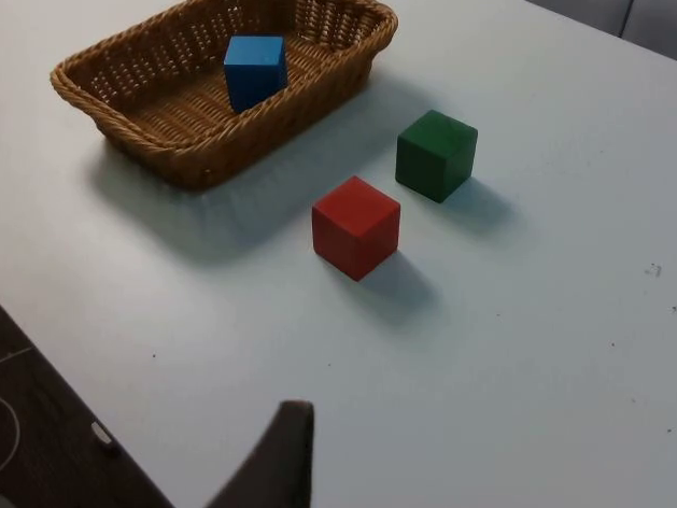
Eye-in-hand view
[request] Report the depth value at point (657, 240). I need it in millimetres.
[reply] 540 mm
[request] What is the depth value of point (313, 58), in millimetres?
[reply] 711 mm
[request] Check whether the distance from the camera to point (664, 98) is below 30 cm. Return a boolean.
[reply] false
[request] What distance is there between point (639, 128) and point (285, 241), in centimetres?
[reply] 36.7 cm
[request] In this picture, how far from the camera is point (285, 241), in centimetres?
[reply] 53.9 cm
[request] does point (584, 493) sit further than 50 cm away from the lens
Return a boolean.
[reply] false
